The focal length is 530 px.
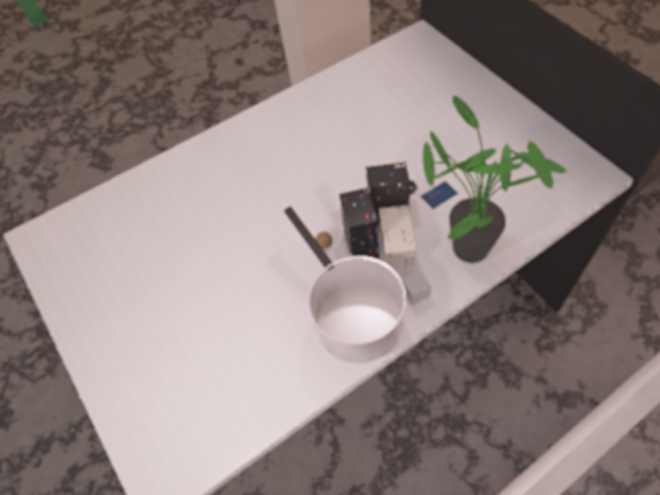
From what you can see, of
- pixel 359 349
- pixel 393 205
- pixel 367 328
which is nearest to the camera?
pixel 359 349

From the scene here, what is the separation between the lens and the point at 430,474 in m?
1.67

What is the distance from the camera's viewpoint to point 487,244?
44.08 inches

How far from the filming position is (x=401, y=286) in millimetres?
1082

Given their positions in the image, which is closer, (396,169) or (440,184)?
(396,169)

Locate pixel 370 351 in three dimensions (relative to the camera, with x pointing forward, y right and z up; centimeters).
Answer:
(105.8, 8.4, -21.1)

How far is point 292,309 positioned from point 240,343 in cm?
13.6

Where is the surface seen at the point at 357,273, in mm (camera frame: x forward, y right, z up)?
(1173, 64, -58)

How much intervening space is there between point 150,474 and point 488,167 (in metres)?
0.86

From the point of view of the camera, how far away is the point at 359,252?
3.936ft

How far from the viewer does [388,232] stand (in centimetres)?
120.0

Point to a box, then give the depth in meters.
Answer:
(398, 237), 1.190 meters

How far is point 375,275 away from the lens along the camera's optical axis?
3.813 feet

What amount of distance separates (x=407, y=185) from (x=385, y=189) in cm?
5.2

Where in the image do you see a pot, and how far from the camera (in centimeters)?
(354, 304), 118.7 centimeters

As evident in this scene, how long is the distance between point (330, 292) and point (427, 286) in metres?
0.22

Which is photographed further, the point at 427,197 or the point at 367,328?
the point at 427,197

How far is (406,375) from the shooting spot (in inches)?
73.28

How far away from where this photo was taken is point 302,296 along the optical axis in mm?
1218
